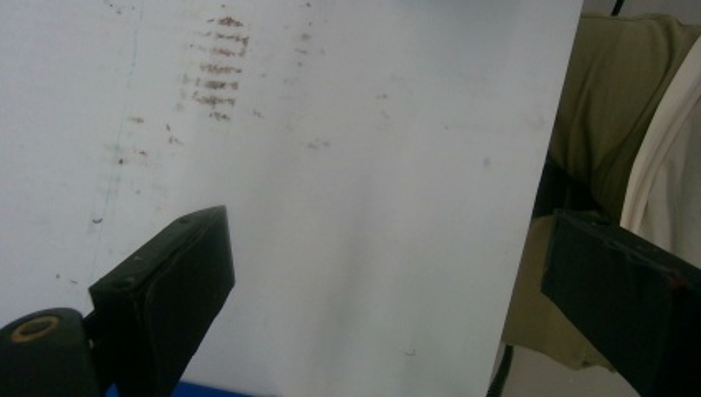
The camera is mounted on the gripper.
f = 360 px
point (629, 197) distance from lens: 36.7 centimeters.
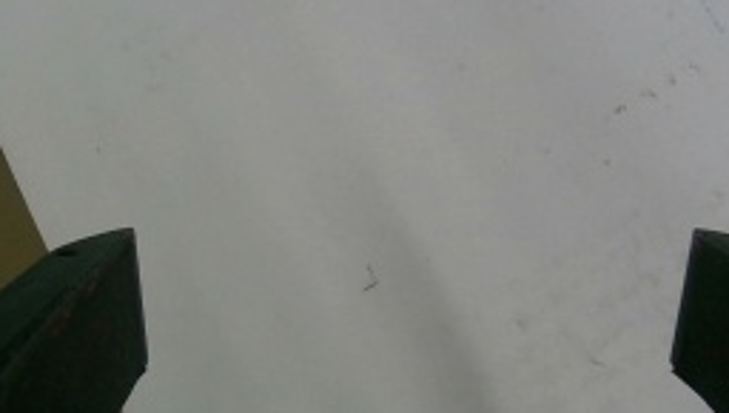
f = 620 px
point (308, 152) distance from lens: 22.5 centimeters.
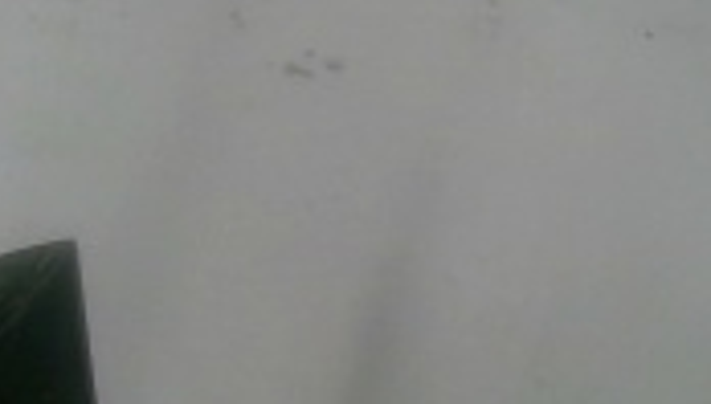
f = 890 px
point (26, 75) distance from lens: 24.2 centimeters.
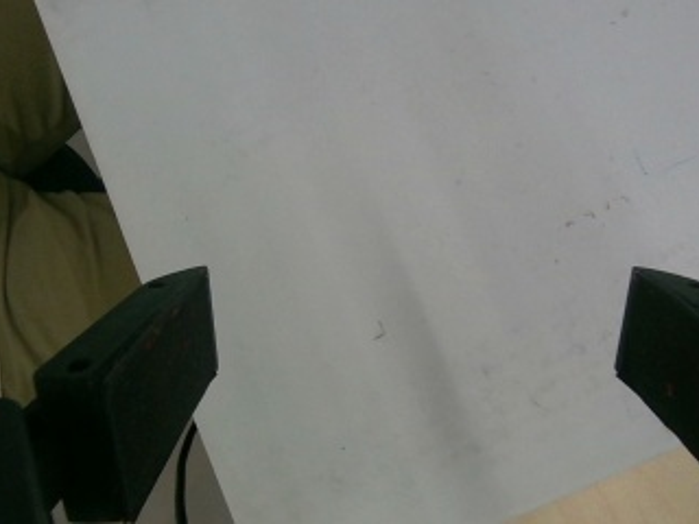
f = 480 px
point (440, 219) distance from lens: 23.2 centimeters.
